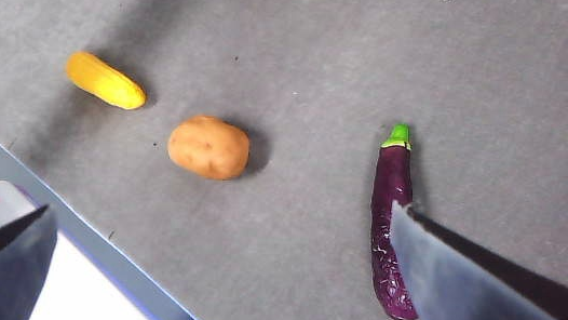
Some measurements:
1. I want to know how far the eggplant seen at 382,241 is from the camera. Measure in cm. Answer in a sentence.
The range from the camera to the eggplant seen at 382,241 is 40.0 centimetres.
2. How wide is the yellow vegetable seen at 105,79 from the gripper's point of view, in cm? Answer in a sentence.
The yellow vegetable seen at 105,79 is roughly 4.2 centimetres across.
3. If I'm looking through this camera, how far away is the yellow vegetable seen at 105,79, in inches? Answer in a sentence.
Measured from the camera, the yellow vegetable seen at 105,79 is 23.3 inches away.
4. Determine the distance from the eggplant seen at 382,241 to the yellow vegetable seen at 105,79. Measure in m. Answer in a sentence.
The distance of the eggplant seen at 382,241 from the yellow vegetable seen at 105,79 is about 0.368 metres.
